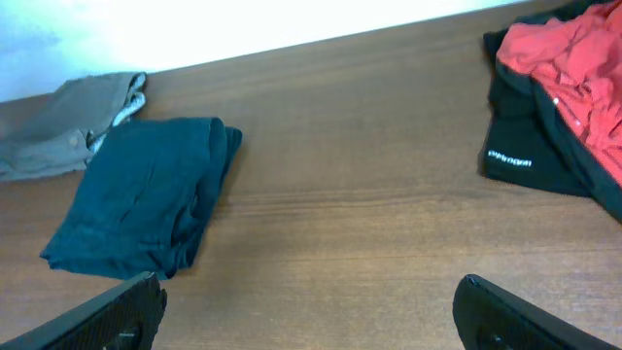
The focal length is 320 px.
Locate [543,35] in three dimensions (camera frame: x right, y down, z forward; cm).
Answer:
(34.8, -20.5, 46.1)

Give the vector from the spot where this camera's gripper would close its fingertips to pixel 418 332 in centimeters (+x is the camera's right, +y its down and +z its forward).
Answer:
(11.5, 13.0, 23.3)

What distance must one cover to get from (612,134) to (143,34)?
2.706 feet

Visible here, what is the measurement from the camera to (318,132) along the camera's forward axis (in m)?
0.524

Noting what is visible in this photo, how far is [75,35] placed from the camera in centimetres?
68.3

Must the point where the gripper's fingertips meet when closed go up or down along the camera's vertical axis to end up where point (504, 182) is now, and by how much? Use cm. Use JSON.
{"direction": "up", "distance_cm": 2.4}

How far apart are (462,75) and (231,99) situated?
1.393 ft

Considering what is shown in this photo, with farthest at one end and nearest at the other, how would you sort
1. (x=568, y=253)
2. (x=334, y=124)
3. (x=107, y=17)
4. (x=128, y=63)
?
(x=128, y=63) → (x=107, y=17) → (x=334, y=124) → (x=568, y=253)

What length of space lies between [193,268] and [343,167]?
25.4 cm

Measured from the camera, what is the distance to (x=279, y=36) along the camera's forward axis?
676 mm

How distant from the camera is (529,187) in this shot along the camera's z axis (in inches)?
15.25

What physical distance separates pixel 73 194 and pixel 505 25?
0.853 m

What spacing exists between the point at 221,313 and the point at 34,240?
0.391 m

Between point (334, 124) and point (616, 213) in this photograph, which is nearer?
point (616, 213)

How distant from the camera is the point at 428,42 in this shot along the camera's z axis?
59.5 cm

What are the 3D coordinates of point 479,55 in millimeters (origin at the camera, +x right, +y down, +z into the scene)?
(297, -205, 542)

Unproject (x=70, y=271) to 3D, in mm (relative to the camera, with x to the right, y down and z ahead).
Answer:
(-354, 145, 465)

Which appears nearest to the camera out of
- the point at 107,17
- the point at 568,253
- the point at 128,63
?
the point at 568,253

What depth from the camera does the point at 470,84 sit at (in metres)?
0.510

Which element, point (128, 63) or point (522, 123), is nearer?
point (522, 123)

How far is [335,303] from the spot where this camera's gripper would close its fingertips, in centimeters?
29.2

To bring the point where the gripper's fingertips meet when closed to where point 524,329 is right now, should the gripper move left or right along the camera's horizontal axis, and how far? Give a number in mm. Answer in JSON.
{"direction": "right", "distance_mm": 46}

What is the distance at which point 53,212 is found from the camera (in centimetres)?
55.9

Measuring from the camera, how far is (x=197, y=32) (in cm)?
67.2

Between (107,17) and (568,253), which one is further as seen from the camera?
(107,17)

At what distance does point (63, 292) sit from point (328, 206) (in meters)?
0.408

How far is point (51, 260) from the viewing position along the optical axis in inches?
18.13
